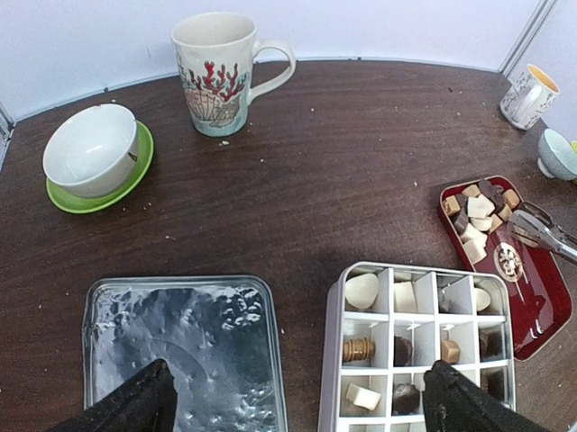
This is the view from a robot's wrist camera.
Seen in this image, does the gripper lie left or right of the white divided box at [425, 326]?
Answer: left
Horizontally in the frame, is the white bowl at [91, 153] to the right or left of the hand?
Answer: left
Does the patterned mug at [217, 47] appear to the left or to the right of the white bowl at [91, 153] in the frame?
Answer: right
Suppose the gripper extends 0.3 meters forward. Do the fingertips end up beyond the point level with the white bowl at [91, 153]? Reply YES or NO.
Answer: YES
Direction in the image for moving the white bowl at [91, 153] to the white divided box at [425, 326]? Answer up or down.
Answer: down
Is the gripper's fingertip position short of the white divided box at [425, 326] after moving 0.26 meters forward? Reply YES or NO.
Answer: NO
